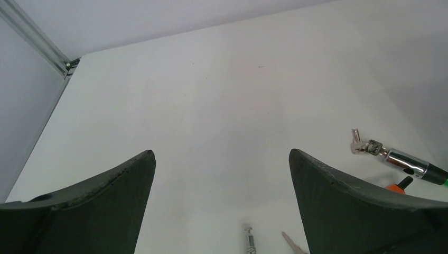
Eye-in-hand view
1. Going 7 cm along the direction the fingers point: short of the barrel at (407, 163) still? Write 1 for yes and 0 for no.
0
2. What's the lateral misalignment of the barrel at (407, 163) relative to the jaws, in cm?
22.1 cm right.
